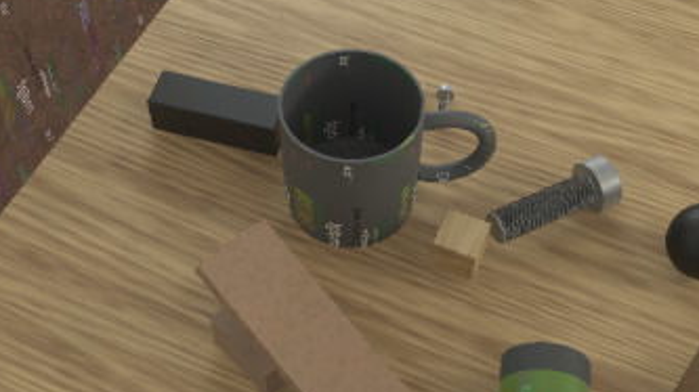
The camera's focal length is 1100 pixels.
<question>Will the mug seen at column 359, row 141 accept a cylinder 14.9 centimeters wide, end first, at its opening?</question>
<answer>No</answer>
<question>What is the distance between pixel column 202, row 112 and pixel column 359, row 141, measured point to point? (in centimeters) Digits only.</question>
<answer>9.4</answer>
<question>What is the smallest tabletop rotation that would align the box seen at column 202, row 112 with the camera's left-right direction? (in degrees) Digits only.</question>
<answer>16</answer>
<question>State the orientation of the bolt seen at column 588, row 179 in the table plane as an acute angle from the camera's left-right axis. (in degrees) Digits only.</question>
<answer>27</answer>
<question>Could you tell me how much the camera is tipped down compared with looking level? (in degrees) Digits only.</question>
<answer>55</answer>
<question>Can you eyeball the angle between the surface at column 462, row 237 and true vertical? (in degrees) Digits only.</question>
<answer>90</answer>
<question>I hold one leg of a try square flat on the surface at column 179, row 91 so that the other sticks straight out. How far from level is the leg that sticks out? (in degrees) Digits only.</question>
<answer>90</answer>
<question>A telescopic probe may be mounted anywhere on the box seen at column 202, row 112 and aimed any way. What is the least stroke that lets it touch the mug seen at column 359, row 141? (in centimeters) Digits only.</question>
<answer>1.3</answer>
